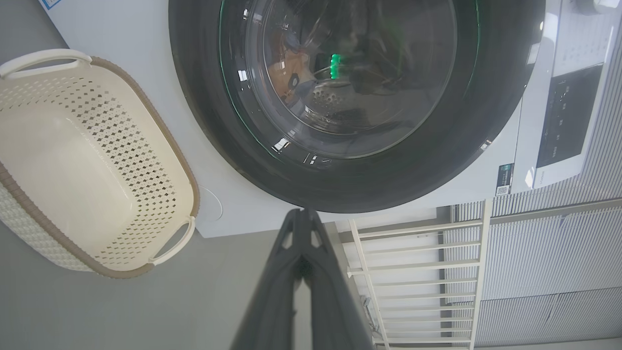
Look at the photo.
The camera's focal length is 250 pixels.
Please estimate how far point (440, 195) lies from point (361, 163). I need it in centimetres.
16.5
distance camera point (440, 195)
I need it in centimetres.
42.7
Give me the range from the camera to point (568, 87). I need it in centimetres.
31.1
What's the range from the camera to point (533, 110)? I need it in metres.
0.330
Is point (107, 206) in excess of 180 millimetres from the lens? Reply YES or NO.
YES.
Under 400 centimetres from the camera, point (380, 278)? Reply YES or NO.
YES.
